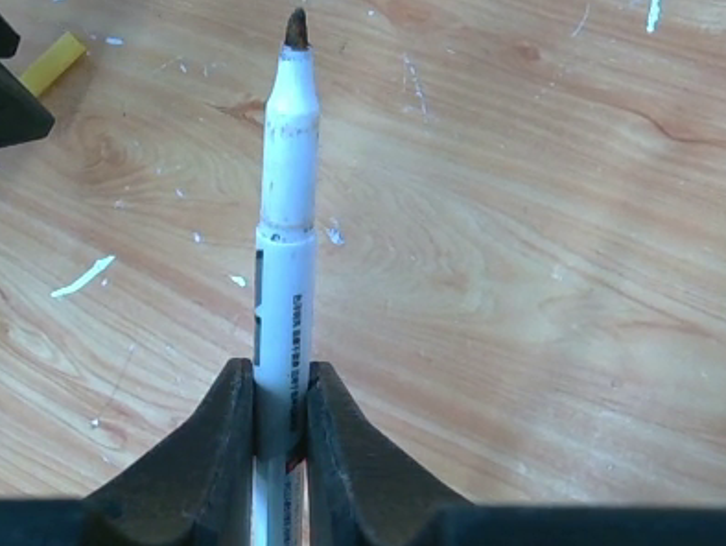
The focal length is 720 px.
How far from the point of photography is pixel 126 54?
12.16 inches

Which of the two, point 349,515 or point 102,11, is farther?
point 102,11

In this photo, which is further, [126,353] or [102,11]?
[102,11]

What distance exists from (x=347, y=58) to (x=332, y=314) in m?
0.103

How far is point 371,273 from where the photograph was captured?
27.7 centimetres

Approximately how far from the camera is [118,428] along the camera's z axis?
287 mm

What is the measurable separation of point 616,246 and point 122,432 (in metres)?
0.204

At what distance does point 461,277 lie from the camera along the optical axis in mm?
271

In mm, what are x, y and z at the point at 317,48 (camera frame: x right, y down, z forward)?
(-19, -91, 293)

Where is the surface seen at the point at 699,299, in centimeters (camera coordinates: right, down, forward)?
(11.4, 0.9, 25.6)

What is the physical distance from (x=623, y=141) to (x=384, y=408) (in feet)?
0.425

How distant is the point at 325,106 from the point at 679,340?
0.511ft

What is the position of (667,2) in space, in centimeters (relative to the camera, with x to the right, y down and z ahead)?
(10.9, -9.7, 27.1)

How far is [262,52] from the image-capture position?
0.974 feet

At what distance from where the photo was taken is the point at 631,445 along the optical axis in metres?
0.254

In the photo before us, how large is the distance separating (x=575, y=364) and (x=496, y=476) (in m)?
0.049

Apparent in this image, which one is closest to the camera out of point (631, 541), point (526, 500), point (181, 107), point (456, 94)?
point (631, 541)

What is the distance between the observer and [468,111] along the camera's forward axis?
27.8cm

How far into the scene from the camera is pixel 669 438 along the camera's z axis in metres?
0.252

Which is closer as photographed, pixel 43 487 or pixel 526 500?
pixel 526 500

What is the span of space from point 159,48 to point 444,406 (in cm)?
19.3

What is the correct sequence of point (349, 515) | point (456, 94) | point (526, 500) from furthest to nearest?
point (456, 94) > point (526, 500) > point (349, 515)

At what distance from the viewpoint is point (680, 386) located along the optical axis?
0.831 feet
